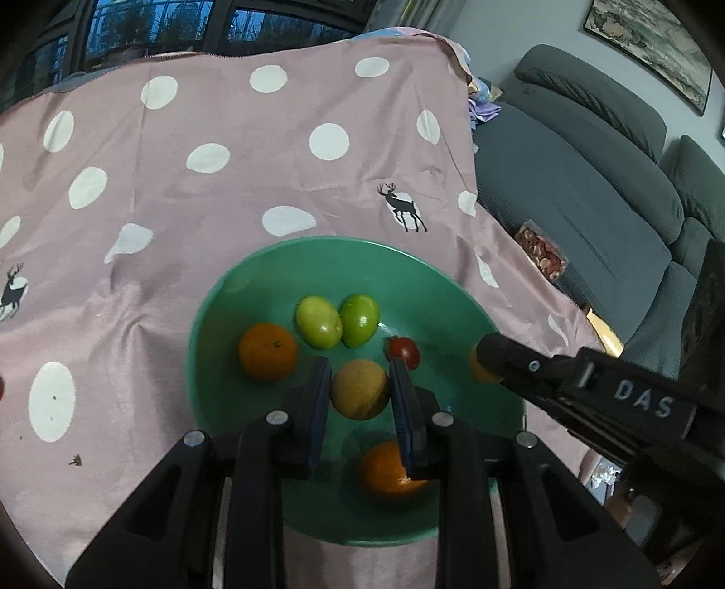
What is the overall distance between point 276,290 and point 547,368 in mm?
179

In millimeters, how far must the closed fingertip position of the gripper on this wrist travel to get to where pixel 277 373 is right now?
78

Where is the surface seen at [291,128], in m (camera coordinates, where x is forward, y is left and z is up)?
(0.391, 0.120, 0.280)

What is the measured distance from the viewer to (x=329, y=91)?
39.9 centimetres

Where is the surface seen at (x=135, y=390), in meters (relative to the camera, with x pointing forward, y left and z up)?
(0.131, 0.153, -0.063)

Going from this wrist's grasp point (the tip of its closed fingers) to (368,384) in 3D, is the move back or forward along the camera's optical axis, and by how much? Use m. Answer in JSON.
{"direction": "back", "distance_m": 0.020}

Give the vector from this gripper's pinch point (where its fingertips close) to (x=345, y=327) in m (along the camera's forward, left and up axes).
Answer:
(0.102, 0.015, 0.009)

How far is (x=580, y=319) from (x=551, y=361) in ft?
1.623

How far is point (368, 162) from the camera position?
0.429 meters

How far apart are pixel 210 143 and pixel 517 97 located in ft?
2.905

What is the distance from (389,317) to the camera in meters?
0.250

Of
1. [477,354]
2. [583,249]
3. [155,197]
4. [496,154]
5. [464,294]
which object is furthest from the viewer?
[496,154]

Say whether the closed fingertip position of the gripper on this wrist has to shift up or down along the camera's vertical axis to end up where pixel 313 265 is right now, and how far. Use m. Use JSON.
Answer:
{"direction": "up", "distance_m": 0.059}

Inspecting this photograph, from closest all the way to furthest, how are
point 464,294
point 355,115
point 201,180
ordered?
point 464,294, point 201,180, point 355,115

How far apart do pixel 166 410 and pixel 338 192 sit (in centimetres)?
37.1

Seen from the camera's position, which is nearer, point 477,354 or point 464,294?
point 477,354

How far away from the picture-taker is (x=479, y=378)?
0.134 metres

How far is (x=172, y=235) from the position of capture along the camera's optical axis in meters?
0.242

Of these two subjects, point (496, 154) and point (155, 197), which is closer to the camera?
point (155, 197)

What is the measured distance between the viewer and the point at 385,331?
9.85 inches

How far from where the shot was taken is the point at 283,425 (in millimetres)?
77

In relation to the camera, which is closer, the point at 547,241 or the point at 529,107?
the point at 547,241

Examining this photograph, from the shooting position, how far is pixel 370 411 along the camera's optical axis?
0.108m

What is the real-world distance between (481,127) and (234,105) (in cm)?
58.4

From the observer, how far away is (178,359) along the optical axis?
0.163 meters

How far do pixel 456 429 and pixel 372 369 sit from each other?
4.8cm

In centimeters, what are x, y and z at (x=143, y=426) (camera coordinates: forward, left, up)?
(12.0, 13.9, -8.2)
